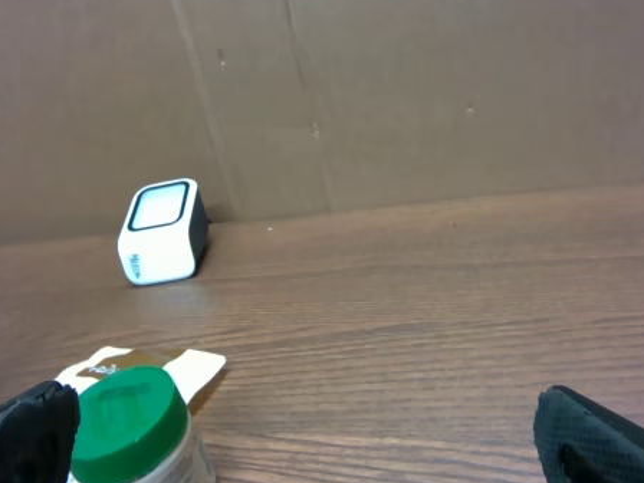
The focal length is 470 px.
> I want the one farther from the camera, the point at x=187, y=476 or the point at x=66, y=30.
the point at x=66, y=30
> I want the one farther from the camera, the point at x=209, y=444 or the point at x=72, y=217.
the point at x=72, y=217
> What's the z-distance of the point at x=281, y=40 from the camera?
approx. 571mm
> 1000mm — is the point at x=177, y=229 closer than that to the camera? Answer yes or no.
yes
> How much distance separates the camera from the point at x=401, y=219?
approx. 601mm
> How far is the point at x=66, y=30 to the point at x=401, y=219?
approx. 521mm
